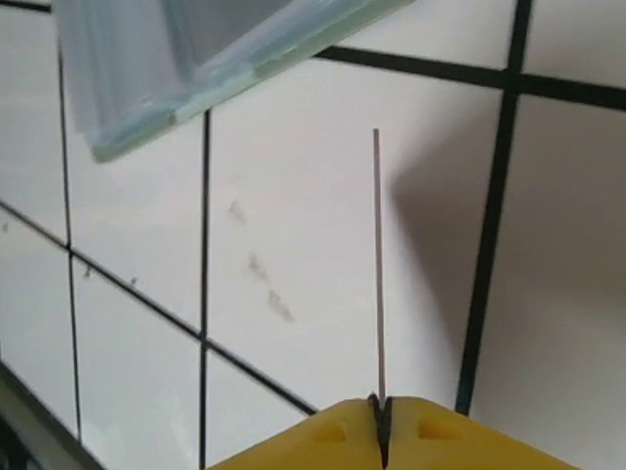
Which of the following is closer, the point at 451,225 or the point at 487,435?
the point at 487,435

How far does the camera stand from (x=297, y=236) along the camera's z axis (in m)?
0.174

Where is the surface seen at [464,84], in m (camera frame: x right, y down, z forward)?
(0.031, -0.031, 0.127)

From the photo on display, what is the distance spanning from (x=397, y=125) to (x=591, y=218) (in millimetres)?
49

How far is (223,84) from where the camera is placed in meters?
0.180

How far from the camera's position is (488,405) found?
0.456 feet

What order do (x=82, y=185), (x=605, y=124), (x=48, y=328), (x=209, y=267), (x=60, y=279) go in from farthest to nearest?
1. (x=48, y=328)
2. (x=60, y=279)
3. (x=82, y=185)
4. (x=209, y=267)
5. (x=605, y=124)

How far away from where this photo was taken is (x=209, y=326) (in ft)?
0.707

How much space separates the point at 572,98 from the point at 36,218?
0.265 m

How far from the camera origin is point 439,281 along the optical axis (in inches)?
5.59

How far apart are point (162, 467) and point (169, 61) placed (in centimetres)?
16.1

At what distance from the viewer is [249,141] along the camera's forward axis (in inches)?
7.13

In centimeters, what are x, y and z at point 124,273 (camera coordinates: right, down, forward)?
(-7.2, 1.5, 25.2)

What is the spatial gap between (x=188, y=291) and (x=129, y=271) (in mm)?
41

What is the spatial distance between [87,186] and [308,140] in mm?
134

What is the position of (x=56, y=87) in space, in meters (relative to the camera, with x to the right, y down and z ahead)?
(-0.104, -0.060, 0.265)

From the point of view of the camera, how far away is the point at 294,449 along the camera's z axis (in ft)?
0.249

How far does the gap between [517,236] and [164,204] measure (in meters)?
0.133

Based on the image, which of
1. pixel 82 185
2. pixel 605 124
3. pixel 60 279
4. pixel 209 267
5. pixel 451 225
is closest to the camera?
pixel 605 124

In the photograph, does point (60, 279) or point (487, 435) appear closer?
point (487, 435)

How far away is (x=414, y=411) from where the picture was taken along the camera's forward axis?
0.279 ft

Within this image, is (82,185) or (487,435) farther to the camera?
(82,185)

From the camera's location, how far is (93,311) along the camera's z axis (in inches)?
11.04
